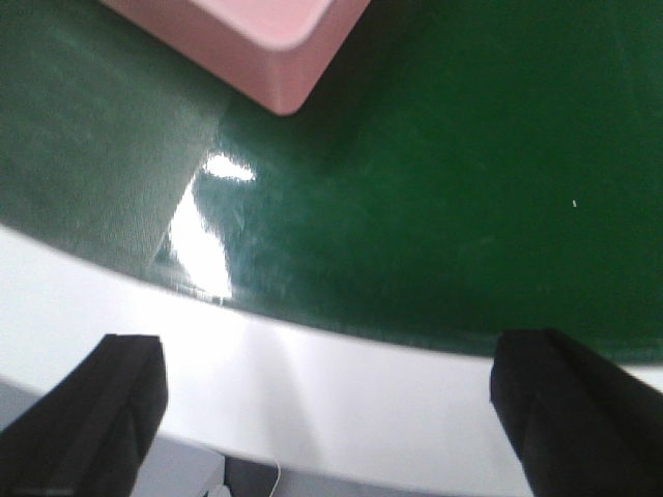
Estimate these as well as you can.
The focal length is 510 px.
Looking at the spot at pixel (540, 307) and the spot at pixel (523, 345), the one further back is the spot at pixel (540, 307).
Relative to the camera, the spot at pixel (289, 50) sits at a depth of 0.216 m.
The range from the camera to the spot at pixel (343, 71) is 0.296 m.
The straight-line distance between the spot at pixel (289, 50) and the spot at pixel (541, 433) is 0.179 m.
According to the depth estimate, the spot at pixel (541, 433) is 0.085 m from the camera.
